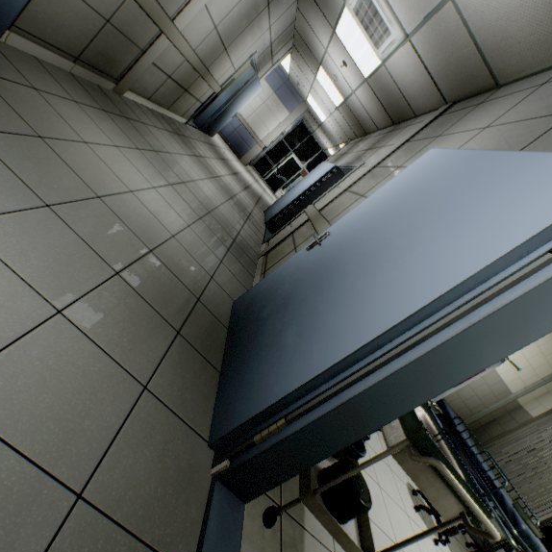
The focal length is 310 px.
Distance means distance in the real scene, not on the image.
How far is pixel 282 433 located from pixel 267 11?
22.2 feet

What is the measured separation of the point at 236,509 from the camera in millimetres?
1384

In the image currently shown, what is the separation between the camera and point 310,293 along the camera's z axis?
191 centimetres

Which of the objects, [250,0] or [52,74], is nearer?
[52,74]

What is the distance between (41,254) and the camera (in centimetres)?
140

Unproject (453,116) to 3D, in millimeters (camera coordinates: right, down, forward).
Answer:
(2021, -1818, 3548)

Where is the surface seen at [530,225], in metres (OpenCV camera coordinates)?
(0.94, -0.19, 1.16)

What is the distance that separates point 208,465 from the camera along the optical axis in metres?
1.44

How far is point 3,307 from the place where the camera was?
111 centimetres

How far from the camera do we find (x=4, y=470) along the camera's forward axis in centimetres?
84

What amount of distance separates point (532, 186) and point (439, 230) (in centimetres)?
37

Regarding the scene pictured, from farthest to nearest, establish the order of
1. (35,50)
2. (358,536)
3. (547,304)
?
(35,50), (358,536), (547,304)

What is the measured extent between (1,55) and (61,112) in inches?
19.4

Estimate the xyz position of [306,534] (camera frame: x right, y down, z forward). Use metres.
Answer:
(0.16, 1.42, 1.71)

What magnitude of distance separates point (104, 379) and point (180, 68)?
5227 mm

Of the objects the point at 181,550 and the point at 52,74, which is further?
the point at 52,74

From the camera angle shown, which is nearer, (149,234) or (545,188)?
(545,188)

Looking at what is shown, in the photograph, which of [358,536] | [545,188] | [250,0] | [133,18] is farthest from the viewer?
[250,0]

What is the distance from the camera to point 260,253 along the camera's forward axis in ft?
16.1

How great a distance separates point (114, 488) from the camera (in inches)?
41.3

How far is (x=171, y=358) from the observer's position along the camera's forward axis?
66.8 inches

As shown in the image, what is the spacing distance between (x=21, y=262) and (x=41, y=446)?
0.77 meters

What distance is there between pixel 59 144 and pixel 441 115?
4.24 m
